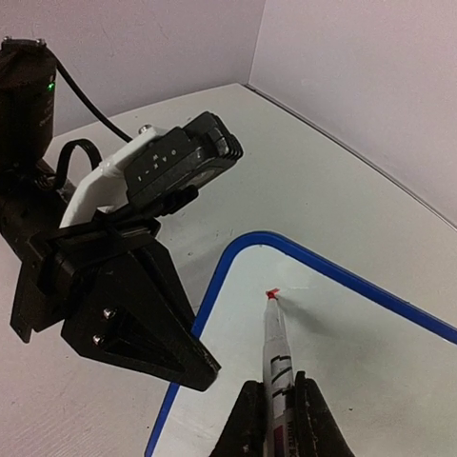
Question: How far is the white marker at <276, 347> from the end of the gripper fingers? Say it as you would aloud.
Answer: Two centimetres

